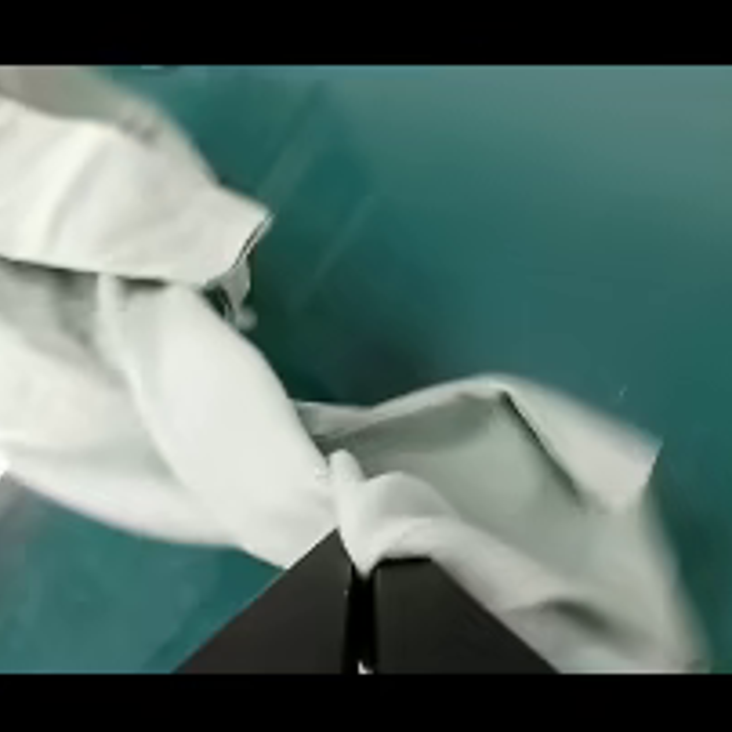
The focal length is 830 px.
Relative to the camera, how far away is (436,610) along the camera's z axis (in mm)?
122

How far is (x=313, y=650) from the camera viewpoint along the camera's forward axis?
0.11 m

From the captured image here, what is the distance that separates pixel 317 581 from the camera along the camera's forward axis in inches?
5.18

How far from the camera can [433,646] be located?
0.365 ft

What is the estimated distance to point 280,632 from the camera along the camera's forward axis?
114mm

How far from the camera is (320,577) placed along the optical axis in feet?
0.44
